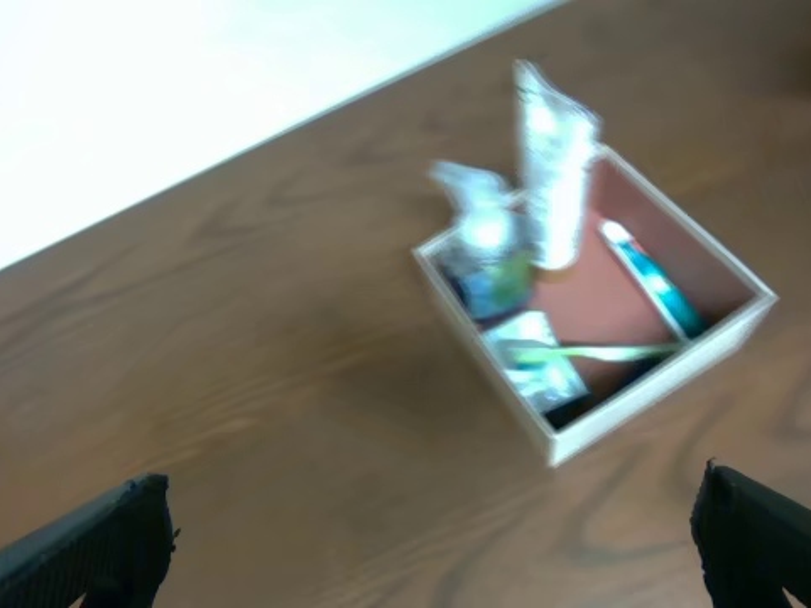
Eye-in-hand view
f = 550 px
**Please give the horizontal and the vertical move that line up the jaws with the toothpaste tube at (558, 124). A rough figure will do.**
Right 9 centimetres, up 2 centimetres

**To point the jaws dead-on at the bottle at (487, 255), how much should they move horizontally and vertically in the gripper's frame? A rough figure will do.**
Right 5 centimetres, down 8 centimetres

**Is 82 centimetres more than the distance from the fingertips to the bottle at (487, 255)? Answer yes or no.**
Yes

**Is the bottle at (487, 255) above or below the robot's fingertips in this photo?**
Above

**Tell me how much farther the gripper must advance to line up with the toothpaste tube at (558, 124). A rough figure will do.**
32 centimetres

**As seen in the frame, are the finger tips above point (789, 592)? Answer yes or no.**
Yes

